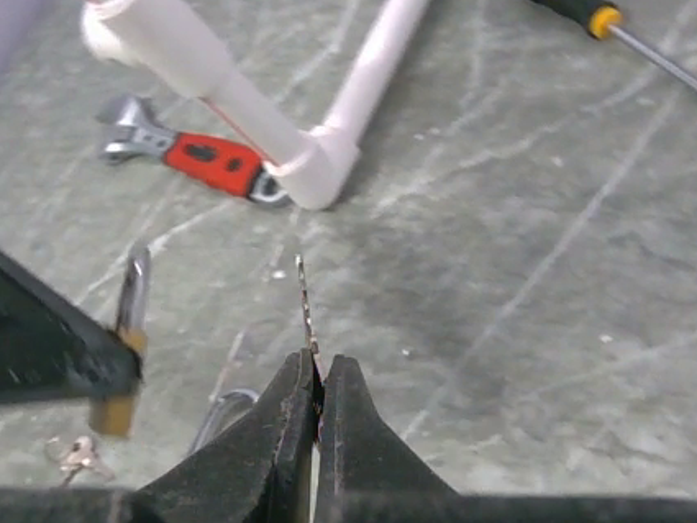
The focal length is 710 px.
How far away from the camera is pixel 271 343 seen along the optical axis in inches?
16.58

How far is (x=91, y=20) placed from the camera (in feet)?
1.123

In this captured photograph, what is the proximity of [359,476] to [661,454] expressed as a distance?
0.251 m

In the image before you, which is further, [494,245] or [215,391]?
[215,391]

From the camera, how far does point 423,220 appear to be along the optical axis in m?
0.411

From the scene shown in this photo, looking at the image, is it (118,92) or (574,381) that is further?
(118,92)

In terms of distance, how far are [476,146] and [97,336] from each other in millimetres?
280

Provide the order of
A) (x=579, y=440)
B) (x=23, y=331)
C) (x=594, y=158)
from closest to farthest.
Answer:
(x=23, y=331) → (x=579, y=440) → (x=594, y=158)

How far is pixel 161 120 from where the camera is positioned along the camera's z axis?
59.5cm

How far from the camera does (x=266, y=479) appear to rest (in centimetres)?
8.1

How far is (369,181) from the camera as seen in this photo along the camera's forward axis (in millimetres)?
446

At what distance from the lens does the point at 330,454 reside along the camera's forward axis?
90 millimetres

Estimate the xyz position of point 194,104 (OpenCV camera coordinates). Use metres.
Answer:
(-0.125, -0.128, 0.583)

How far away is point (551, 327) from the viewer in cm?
34.2

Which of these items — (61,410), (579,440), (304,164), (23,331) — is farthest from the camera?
(61,410)

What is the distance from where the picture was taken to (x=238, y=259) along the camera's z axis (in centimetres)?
47.0

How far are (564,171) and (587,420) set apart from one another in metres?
0.137

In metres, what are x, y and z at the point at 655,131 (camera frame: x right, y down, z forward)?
(0.158, -0.067, 0.367)

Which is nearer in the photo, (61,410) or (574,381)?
(574,381)

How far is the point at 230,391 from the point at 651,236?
0.246 metres

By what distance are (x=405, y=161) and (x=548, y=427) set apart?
19.0 centimetres

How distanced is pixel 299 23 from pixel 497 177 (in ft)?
0.820

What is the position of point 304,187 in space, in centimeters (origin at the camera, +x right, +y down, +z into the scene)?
(-2.6, -4.3, 42.2)
